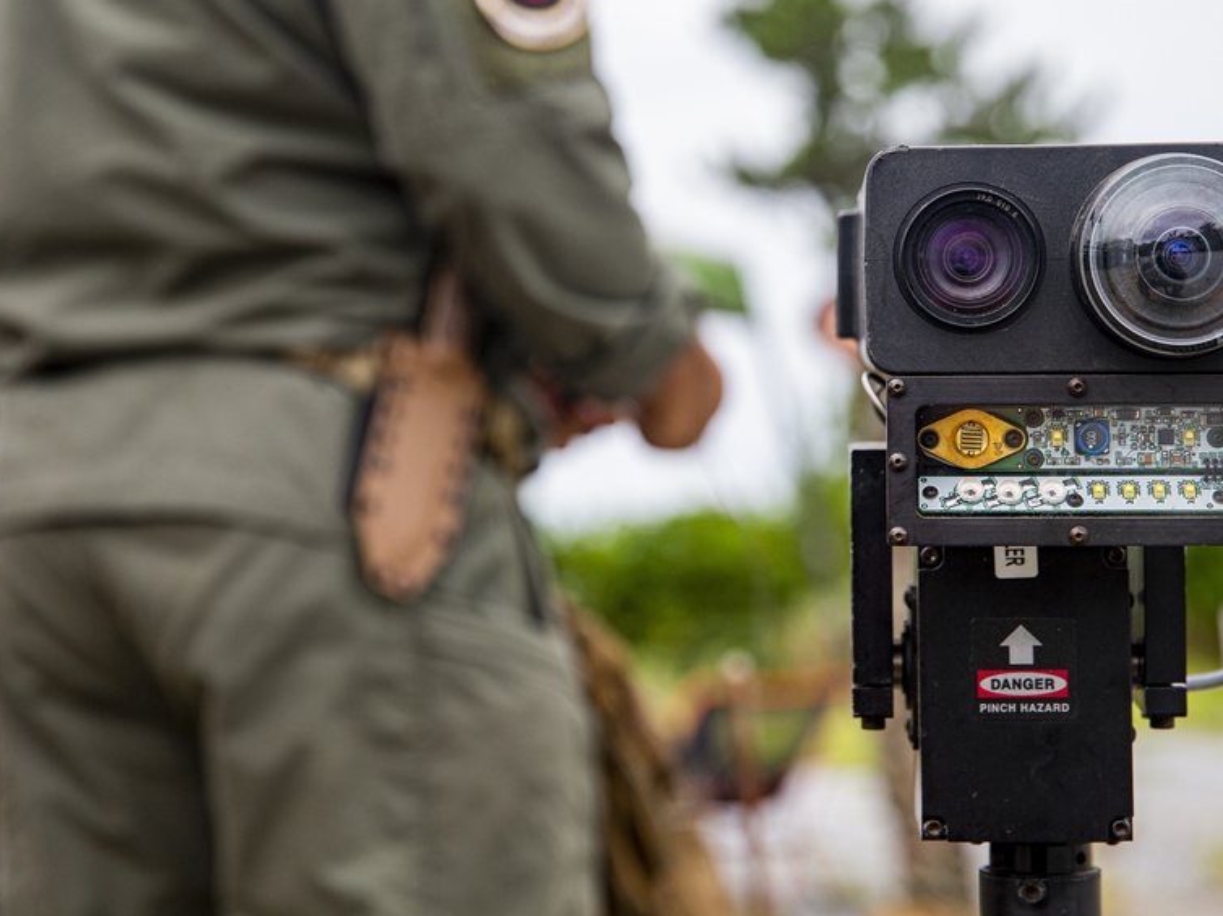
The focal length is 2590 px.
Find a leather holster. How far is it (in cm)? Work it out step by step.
Location: (419, 446)
Edges: (390, 599), (448, 268)
Size in pixels = √((448 − 390)² + (599 − 268)²) = 336 px
True size ≈ 21.5 cm
Depth = focal length × true size / size in pixels = 2590 × 21.5 / 336 = 165.7 cm
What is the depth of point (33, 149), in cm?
168.0
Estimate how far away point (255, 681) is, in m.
1.599
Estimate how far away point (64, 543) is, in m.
1.645
